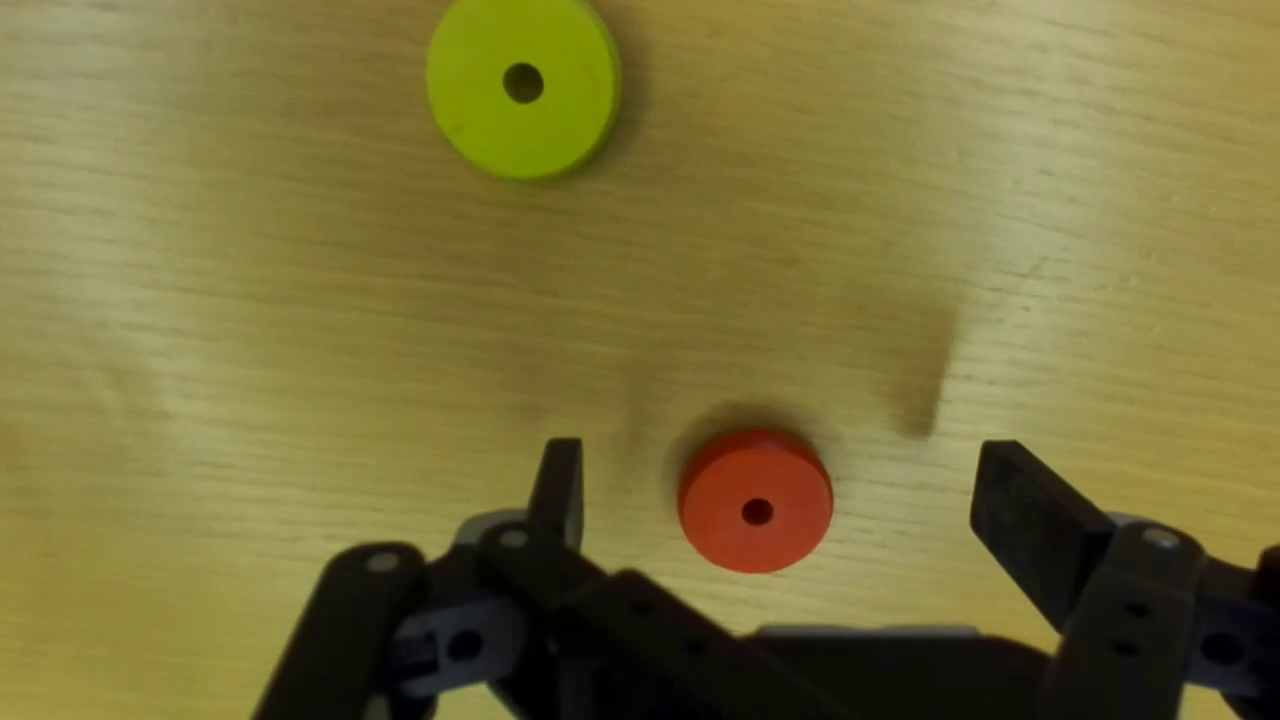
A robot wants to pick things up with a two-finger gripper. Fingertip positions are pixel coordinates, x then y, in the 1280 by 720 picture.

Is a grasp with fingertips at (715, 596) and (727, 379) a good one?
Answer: Yes

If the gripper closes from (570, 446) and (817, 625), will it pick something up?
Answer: No

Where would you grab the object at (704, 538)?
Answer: [[636, 520], [870, 468]]

